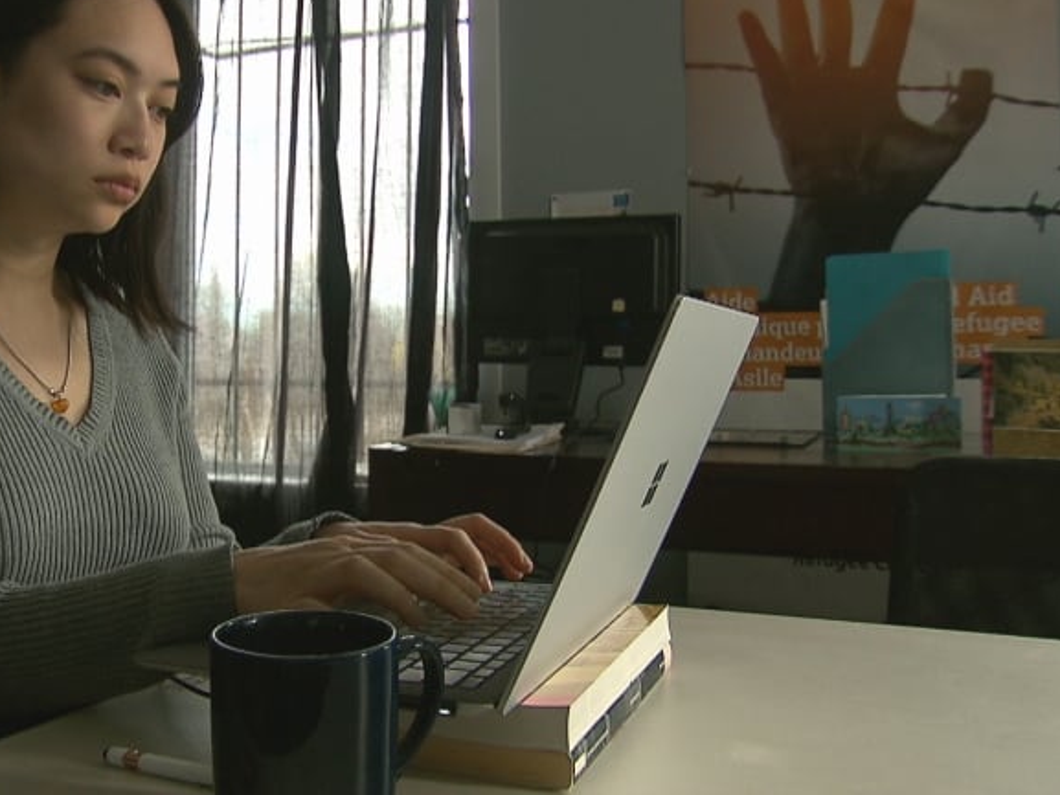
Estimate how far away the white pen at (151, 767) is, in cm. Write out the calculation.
Edges: (102, 754), (212, 777)
Actual size across the line of sight: about 6.0 cm
Apparent size = sqrt((212 - 102)^2 + (777 - 754)^2) = 112 px
Focal length: about 1070 px
Depth = focal length * actual size / apparent size = 1070 * 6.0 / 112 = 57.3 cm
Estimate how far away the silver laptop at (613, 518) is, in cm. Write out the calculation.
Edges: (754, 315), (462, 703)
Actual size across the line of sight: about 26.7 cm
Apparent size = sqrt((754 - 462)^2 + (703 - 315)^2) = 486 px
Depth = focal length * actual size / apparent size = 1070 * 26.7 / 486 = 58.8 cm
